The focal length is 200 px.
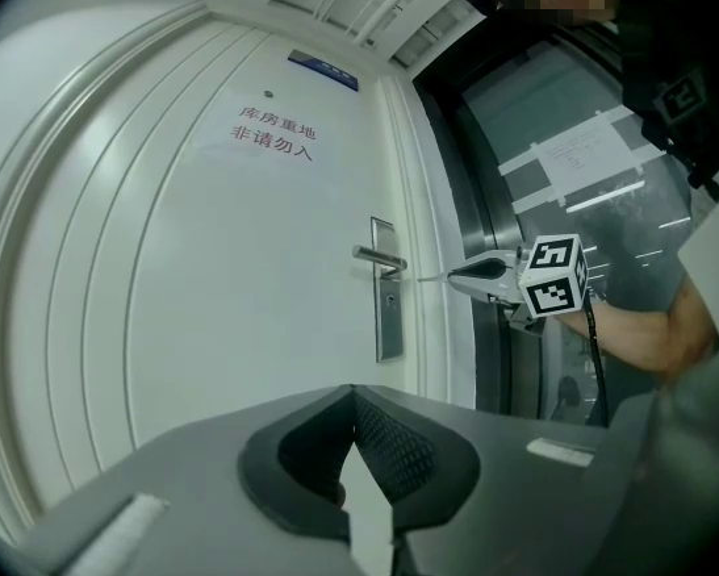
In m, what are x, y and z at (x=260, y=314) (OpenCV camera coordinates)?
(-0.158, 0.043, 0.296)

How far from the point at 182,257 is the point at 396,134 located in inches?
28.16

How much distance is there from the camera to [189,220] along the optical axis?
0.831ft

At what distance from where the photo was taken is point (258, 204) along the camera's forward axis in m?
0.323

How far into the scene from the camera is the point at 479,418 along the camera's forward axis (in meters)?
0.064

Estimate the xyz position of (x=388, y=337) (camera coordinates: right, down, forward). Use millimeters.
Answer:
(62, 105, 413)

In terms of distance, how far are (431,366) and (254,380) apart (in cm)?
36.8

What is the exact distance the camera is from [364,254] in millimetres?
354

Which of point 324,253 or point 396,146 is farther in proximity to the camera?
point 396,146

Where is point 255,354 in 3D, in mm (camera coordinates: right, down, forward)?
(-162, 104, 279)

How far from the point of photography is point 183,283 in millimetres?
238

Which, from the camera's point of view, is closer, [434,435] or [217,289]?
[434,435]

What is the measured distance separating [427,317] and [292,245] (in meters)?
0.336

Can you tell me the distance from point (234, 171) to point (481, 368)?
81.9 cm

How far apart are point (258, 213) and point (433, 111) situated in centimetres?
109.0

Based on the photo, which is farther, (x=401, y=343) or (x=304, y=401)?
(x=401, y=343)

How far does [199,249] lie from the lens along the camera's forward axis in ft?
0.846

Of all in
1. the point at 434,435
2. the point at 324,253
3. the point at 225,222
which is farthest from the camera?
the point at 324,253

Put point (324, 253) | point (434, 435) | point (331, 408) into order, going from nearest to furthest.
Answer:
point (434, 435)
point (331, 408)
point (324, 253)

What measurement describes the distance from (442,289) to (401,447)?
0.461m

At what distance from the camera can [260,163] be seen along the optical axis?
13.24 inches

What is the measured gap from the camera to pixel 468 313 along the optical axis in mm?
579

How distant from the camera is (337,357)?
0.352m
